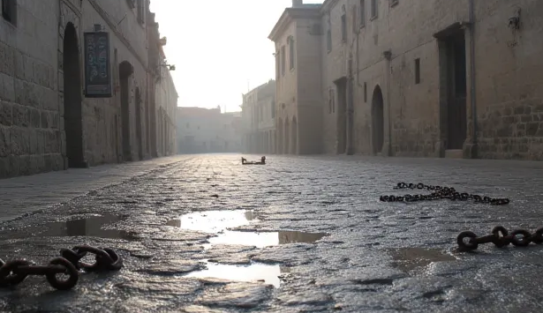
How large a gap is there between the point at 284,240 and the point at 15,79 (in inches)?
297

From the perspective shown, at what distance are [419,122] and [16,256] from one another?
18420 millimetres

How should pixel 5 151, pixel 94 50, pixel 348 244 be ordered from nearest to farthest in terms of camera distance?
pixel 348 244
pixel 5 151
pixel 94 50

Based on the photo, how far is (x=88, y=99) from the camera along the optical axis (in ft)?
46.8

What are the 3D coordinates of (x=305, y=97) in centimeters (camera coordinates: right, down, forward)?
(197, -335, 3544)

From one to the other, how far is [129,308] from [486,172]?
8.53 meters

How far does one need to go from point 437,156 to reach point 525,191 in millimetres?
12873

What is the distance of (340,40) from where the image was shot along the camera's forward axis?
3086cm

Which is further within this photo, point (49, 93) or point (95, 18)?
point (95, 18)

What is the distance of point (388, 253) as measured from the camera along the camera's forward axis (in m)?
2.83

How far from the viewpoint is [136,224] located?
414 centimetres

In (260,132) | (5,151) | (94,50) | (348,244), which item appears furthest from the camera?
(260,132)

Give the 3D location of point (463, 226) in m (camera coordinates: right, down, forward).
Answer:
(1.15, 0.42, 3.68)

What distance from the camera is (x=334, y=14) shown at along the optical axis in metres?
32.4

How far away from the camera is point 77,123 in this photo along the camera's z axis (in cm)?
1335

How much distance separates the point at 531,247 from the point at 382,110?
76.0 ft

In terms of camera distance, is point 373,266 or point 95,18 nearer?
point 373,266

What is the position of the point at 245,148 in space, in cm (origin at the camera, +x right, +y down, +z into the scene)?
(-310, -99, 7796)

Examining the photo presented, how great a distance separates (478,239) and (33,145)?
353 inches

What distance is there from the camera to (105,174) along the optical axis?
1061 cm

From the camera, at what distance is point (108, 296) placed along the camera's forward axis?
2152 millimetres

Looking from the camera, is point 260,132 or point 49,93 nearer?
point 49,93

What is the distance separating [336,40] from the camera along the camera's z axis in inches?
1245
